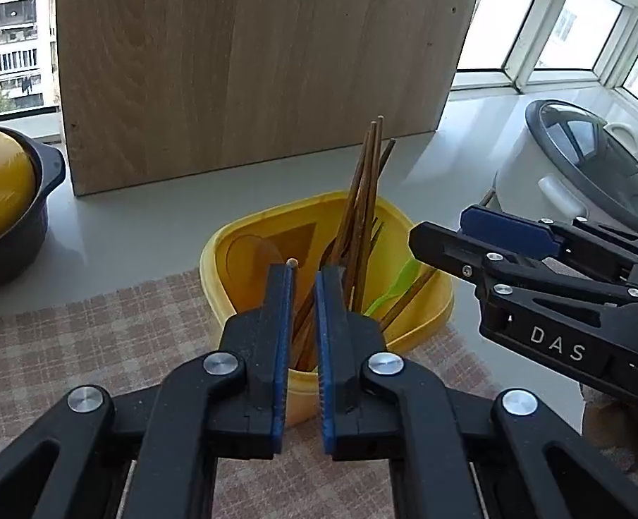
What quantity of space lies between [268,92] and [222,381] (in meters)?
0.430

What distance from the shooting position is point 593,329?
0.116 metres

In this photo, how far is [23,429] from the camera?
0.841 ft

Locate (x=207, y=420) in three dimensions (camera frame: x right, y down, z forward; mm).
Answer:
(-19, 29, 72)

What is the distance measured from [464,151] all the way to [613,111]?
0.879 metres

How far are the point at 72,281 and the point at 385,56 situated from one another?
45.1 centimetres

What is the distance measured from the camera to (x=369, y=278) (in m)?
0.337

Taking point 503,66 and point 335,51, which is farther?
point 503,66

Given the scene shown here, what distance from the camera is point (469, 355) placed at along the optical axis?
407 mm

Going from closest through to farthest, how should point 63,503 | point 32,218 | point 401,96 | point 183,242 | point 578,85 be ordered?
point 63,503 < point 32,218 < point 183,242 < point 401,96 < point 578,85

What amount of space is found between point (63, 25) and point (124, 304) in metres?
0.253

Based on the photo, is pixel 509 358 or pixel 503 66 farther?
pixel 503 66

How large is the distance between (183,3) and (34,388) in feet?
1.169

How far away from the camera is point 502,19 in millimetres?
793

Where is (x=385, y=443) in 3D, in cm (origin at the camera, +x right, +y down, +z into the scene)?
(1.2, 3.5, 7.5)

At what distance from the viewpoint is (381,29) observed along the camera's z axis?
474mm

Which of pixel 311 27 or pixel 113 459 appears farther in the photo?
pixel 311 27

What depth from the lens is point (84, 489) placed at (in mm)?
55

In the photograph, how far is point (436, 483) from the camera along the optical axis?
0.059 meters

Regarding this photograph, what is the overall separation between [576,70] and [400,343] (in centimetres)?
144.6

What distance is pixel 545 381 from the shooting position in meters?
0.410

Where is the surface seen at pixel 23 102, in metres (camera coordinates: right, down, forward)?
(-0.366, -0.176, 0.420)

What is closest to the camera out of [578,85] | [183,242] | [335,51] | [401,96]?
[183,242]
